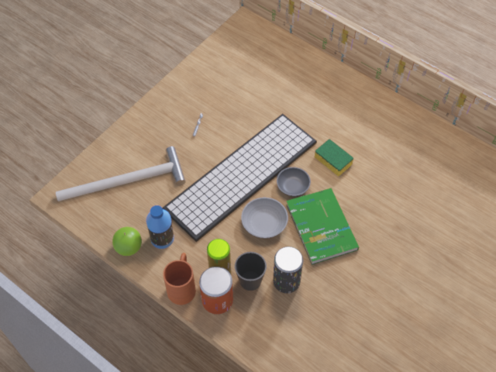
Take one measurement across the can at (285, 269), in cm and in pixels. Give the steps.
True size: about 6.3 cm
Edges: (273, 269), (301, 270)
Apparent size = sqrt((301 - 273)^2 + (270 - 269)^2) = 28 px
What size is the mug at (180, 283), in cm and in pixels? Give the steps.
True size: about 10.8 cm
Edges: (175, 261), (185, 304)
Apparent size = sqrt((185 - 175)^2 + (304 - 261)^2) = 44 px
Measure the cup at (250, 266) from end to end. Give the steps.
True size: about 8.9 cm
Edges: (250, 252), (250, 290)
Apparent size = 290 - 252 = 38 px
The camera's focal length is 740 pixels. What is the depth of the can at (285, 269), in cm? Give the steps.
Depth = focal length * true size / apparent size = 740 * 6.3 / 28 = 166.5 cm
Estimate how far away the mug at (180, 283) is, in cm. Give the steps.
Depth = focal length * true size / apparent size = 740 * 10.8 / 44 = 181.6 cm
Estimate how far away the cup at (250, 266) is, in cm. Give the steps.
Depth = focal length * true size / apparent size = 740 * 8.9 / 38 = 173.3 cm
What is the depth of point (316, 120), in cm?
202.8
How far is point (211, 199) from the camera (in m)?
1.874
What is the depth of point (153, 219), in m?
1.729
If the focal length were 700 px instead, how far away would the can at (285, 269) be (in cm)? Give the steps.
Depth = focal length * true size / apparent size = 700 * 6.3 / 28 = 157.5 cm
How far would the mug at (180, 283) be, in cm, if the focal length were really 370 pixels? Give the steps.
Depth = focal length * true size / apparent size = 370 * 10.8 / 44 = 90.8 cm
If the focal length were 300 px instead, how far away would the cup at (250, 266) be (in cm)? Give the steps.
Depth = focal length * true size / apparent size = 300 * 8.9 / 38 = 70.3 cm
